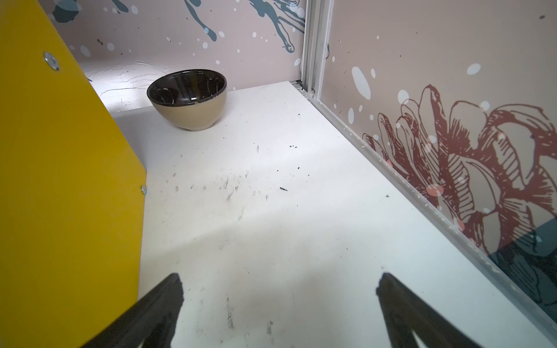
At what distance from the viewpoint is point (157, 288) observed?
0.081 metres

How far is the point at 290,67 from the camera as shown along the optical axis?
486 millimetres

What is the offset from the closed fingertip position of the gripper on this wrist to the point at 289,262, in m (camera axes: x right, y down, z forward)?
(0.009, 0.030, 0.090)

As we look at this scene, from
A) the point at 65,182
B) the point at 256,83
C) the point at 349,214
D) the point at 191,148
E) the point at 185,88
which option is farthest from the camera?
the point at 256,83

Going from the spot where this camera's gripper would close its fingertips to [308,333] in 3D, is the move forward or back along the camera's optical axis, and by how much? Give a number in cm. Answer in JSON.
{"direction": "forward", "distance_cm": 5.6}

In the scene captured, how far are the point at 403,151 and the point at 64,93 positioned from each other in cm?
38.8

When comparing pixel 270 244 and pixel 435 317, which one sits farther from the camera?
pixel 270 244

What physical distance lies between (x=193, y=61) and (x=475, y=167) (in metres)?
0.492

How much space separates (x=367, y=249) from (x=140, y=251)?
222mm

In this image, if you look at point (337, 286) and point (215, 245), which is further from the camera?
point (215, 245)

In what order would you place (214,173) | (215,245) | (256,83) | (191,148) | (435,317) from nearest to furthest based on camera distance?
(435,317), (215,245), (214,173), (191,148), (256,83)

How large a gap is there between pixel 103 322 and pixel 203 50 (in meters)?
0.430

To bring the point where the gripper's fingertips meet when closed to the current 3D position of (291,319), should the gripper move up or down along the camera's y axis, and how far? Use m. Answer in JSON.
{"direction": "down", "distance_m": 0.060}

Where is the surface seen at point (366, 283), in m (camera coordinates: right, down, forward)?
(0.078, 0.093, 0.175)

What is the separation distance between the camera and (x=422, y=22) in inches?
9.33

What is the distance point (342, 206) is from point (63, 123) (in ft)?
0.817

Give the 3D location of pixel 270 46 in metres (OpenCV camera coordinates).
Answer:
(-0.020, -0.265, 0.444)

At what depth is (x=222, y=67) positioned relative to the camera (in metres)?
0.434

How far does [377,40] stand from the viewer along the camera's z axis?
29.9cm

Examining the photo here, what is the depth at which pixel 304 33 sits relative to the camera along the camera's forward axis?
431mm

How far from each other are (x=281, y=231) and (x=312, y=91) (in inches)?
14.69

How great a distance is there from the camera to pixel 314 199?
0.765ft

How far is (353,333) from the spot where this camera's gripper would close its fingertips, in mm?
103

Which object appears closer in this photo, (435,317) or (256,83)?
(435,317)

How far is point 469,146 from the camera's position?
22.6 centimetres

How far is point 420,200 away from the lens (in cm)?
28.7

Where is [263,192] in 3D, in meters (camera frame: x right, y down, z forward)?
(-0.019, 0.024, 0.240)
